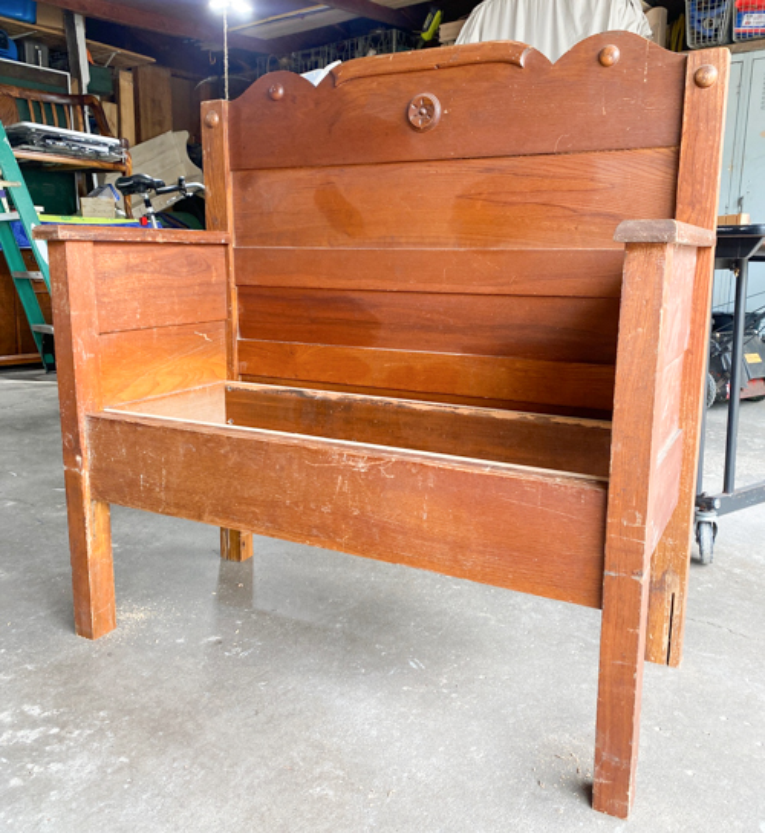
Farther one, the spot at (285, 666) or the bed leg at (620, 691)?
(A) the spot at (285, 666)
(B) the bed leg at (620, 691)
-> (A)
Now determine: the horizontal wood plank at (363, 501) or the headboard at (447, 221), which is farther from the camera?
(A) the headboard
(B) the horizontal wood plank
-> (A)
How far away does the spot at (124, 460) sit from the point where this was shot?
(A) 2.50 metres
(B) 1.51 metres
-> (A)
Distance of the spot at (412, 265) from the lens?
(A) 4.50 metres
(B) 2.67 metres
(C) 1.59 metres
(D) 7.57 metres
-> (B)
